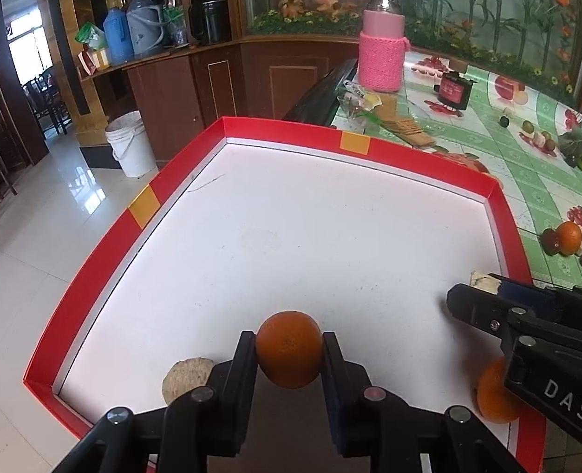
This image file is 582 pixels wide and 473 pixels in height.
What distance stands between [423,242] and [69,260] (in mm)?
1620

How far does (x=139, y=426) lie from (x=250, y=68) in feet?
4.777

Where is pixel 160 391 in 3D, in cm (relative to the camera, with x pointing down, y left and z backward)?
(7.4, 6.4, -11.4)

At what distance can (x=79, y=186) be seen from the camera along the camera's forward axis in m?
1.685

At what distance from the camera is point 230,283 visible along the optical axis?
0.519ft

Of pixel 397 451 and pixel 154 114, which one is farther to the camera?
pixel 154 114

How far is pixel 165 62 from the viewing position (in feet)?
3.567

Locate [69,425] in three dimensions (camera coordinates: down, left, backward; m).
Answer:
(0.079, 0.098, -0.075)

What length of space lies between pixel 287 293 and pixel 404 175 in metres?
0.154

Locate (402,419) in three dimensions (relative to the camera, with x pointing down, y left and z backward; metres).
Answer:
(0.046, -0.029, -0.059)

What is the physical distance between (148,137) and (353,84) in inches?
59.67

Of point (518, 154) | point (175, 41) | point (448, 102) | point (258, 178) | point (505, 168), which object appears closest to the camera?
point (258, 178)

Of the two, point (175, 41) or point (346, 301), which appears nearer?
point (346, 301)

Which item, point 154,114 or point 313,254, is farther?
point 154,114

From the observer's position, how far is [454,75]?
1.229ft

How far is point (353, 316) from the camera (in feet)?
0.476

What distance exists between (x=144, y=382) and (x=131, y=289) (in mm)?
59

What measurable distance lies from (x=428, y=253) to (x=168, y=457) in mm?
182

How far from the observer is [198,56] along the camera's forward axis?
3.574ft

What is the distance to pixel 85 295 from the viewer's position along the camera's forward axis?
130 millimetres

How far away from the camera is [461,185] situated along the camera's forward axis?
0.718 ft

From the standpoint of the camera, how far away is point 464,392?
11.2cm

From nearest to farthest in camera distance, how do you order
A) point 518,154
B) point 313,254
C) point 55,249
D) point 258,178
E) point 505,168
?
1. point 313,254
2. point 258,178
3. point 505,168
4. point 518,154
5. point 55,249
